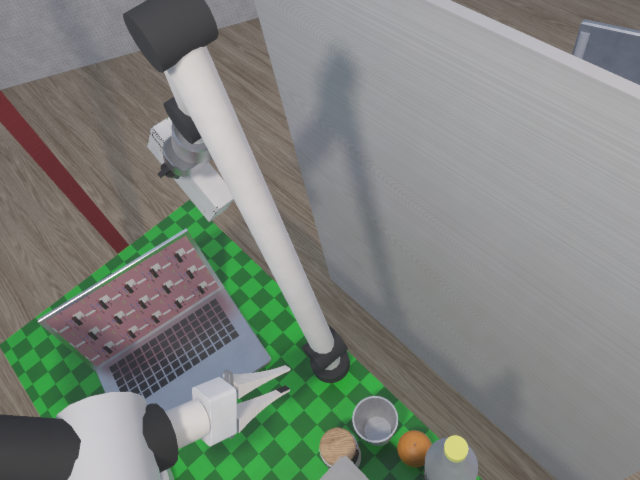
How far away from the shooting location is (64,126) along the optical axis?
9.904ft

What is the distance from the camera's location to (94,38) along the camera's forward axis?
10.379 feet

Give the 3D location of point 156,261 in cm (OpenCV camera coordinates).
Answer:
(-32.4, 4.3, 107.6)

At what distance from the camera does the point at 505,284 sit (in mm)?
1160

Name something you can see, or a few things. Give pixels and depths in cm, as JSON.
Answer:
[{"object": "cup", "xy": [375, 420], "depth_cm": 102.0}, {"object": "laptop", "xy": [159, 326], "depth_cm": 117.9}]

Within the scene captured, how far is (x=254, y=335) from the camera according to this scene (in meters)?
1.142

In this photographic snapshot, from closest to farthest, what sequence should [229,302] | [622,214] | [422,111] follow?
1. [622,214]
2. [422,111]
3. [229,302]

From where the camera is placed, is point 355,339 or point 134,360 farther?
point 355,339

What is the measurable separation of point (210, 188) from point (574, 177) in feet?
1.906

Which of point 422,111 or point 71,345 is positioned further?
point 71,345

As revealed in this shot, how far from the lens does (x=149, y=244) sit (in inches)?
52.28

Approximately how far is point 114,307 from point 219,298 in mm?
222

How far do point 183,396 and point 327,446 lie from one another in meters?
0.337

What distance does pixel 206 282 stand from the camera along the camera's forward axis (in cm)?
117.9

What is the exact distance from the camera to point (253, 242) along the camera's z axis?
2.406 m

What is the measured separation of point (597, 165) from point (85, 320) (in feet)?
3.077

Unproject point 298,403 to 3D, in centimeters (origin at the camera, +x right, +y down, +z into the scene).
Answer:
(-4.2, 32.0, 106.3)

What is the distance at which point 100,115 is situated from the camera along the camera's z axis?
3024 mm
